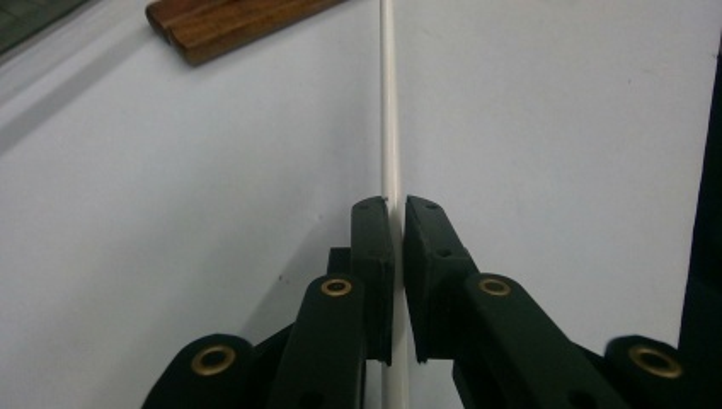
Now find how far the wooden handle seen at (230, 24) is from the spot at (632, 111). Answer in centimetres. Roughly 17.9 cm
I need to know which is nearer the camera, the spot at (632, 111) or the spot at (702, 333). The spot at (702, 333)
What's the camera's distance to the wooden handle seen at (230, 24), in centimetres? Roughly 14.8 cm
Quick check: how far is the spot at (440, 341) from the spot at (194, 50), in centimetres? Roughly 13.5 cm
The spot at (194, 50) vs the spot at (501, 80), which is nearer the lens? The spot at (194, 50)
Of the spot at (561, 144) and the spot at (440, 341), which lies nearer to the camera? The spot at (440, 341)
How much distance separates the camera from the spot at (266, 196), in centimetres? Roughly 13.0 cm
